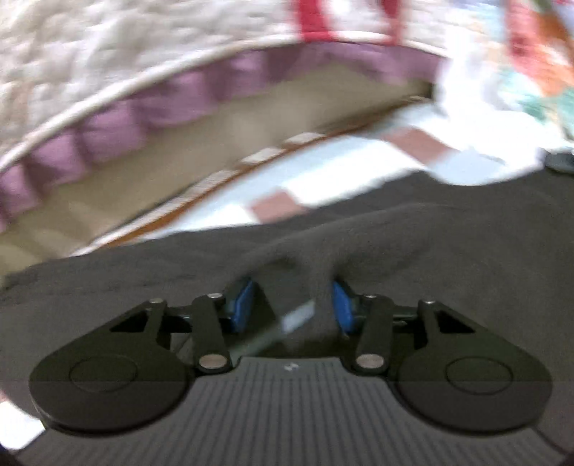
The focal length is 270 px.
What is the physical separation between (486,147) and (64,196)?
0.496m

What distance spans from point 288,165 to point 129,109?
0.562 ft

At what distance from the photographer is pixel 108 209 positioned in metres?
0.243

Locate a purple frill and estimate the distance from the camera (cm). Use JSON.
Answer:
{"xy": [108, 133], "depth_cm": 18.7}

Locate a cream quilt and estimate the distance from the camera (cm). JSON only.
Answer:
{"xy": [90, 54], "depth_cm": 13.6}

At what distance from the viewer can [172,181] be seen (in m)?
0.267

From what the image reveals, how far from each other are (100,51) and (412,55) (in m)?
0.384

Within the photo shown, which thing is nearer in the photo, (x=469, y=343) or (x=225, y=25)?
(x=469, y=343)

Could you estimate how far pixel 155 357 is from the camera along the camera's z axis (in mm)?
57

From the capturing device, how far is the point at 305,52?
0.216 meters

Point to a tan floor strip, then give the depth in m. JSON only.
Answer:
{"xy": [161, 143], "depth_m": 0.233}

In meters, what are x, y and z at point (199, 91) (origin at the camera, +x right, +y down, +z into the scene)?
(-0.081, -0.119, 0.214)

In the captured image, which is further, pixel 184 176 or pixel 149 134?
pixel 184 176

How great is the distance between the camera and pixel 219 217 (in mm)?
245

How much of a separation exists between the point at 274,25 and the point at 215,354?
256 mm

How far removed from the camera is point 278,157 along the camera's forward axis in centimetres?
29.3

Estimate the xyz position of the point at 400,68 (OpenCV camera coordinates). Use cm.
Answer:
(16.1, -22.5, 32.1)

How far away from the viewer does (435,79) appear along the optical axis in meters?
0.327

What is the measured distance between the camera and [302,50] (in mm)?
216

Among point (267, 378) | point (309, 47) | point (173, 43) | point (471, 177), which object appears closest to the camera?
point (267, 378)

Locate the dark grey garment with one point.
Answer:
(413, 244)
